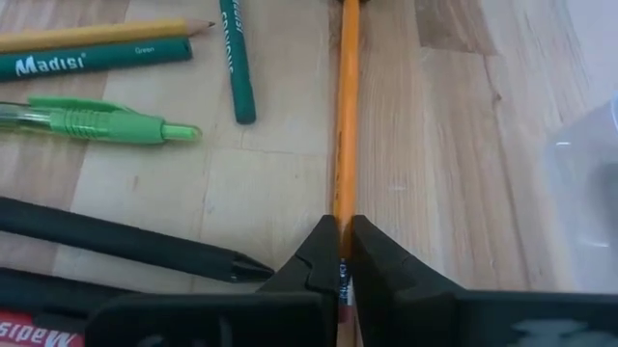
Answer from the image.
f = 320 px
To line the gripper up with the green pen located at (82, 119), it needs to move 8.7 cm to the left.
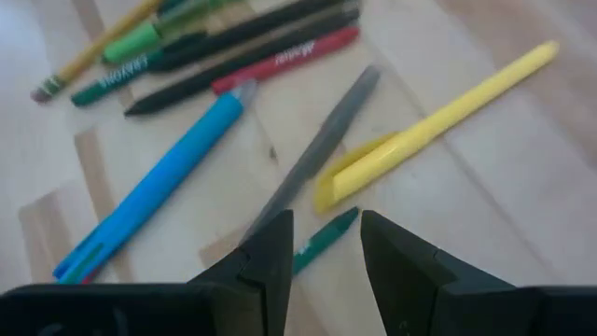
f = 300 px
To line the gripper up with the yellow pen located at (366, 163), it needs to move 1.9 cm to the right.
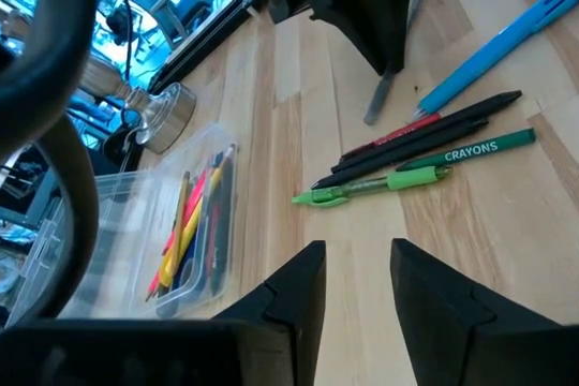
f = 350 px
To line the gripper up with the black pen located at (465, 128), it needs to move 7.9 cm to the right.
